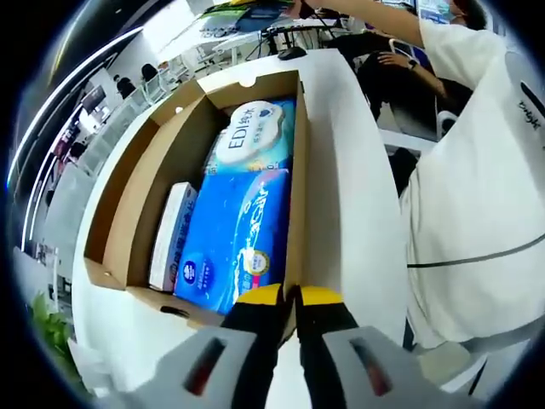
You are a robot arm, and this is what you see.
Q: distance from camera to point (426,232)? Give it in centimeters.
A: 16.6 centimeters.
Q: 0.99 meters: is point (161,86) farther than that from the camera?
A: Yes.
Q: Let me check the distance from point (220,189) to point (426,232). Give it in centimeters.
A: Estimated: 23.9 centimeters.
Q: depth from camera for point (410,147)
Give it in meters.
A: Around 0.304 meters.
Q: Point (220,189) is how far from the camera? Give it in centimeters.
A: 16.9 centimeters, roughly.
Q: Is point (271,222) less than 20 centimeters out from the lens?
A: Yes.
